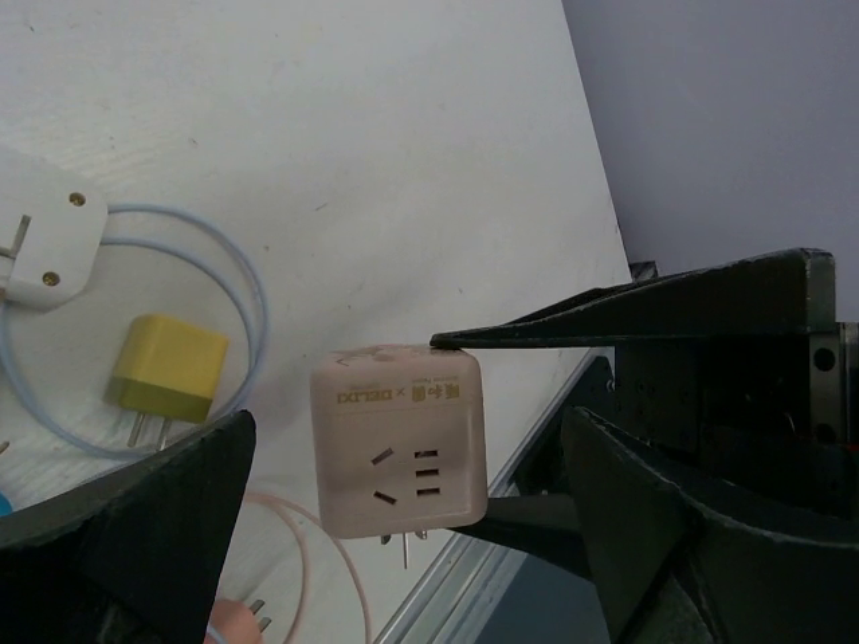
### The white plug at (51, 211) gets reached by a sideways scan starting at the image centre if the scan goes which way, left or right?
Left.

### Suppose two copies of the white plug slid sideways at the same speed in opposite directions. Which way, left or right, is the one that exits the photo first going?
Left.

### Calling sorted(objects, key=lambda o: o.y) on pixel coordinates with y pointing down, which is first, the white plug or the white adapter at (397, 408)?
The white plug.

